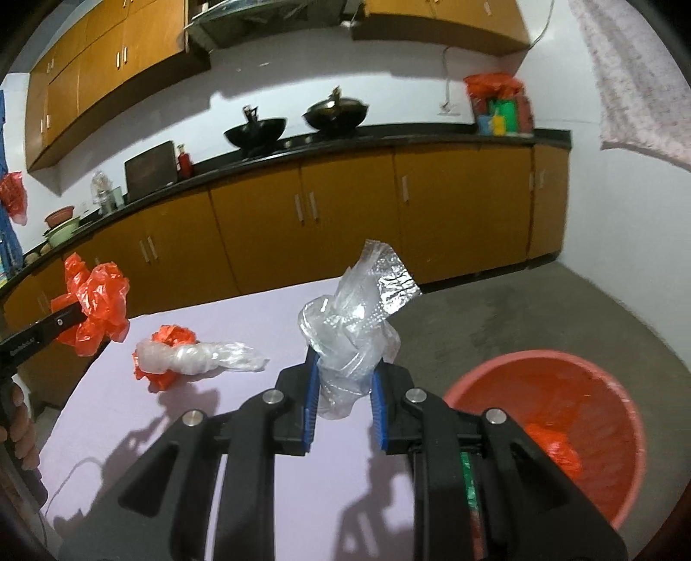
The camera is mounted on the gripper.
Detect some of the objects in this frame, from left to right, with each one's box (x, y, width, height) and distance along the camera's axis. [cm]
1. red bottle: [178, 145, 15, 34]; 125.0 cm
2. yellow container: [492, 111, 14, 25]; 118.9 cm

